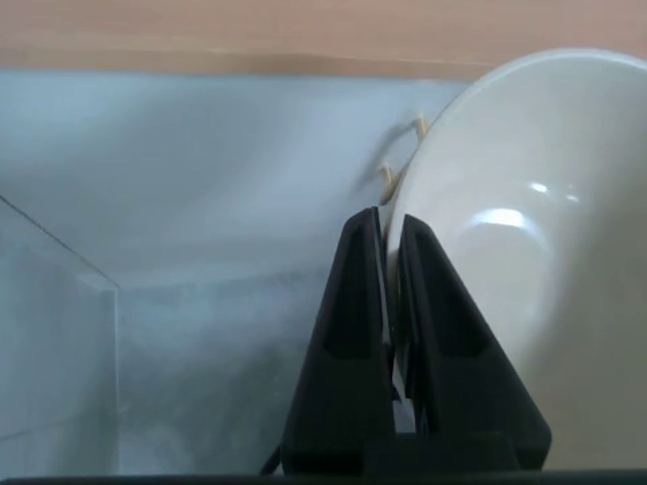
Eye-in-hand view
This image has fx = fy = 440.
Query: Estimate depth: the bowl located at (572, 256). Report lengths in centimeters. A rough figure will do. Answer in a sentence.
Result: The bowl located at (572, 256) is at a depth of 16 cm.
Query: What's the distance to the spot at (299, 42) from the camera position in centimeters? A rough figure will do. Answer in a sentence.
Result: The range from the camera to the spot at (299, 42) is 22 cm.
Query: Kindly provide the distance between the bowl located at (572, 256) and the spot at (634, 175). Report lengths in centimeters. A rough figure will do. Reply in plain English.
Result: Straight-line distance, the bowl located at (572, 256) to the spot at (634, 175): 3 cm.
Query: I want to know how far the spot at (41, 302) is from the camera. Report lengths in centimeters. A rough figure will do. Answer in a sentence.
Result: In this image, the depth of the spot at (41, 302) is roughly 56 cm.
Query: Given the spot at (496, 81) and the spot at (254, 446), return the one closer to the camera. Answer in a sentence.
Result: Comparing the spot at (496, 81) and the spot at (254, 446), the smaller distance from the camera belongs to the spot at (496, 81).
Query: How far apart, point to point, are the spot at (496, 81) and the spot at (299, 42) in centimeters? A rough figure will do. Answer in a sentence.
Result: The Euclidean distance from the spot at (496, 81) to the spot at (299, 42) measures 13 cm.
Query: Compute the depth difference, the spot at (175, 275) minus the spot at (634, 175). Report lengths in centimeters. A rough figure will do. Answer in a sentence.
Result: Behind the spot at (634, 175), at a greater camera distance, sits the spot at (175, 275), by 64 cm.
